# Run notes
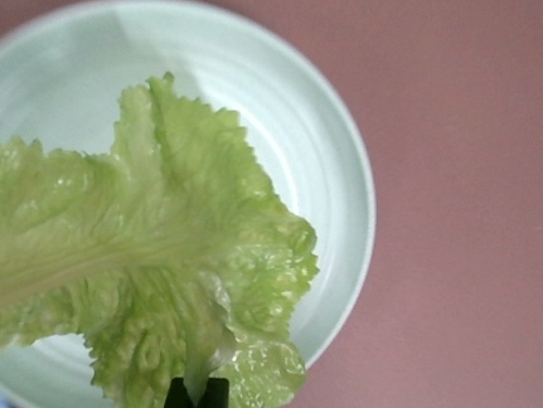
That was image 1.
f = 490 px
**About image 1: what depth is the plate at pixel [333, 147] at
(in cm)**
It's about 22.5 centimeters away.

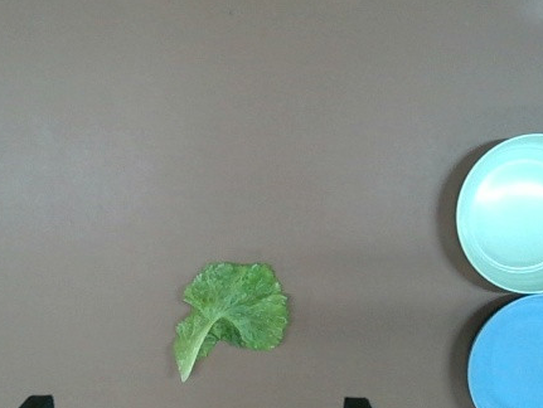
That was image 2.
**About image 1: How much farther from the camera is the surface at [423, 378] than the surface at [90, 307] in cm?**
About 16.7 centimeters.

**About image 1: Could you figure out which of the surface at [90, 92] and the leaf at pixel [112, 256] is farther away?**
The surface at [90, 92] is further away.

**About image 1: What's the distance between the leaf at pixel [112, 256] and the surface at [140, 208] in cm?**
About 1.6 centimeters apart.

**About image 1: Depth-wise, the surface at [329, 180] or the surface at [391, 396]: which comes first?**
Looks like the surface at [329, 180].

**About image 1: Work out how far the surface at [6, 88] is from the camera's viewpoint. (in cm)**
Depth: 18.1 centimeters.

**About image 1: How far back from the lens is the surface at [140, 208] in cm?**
About 13.6 centimeters from the camera.

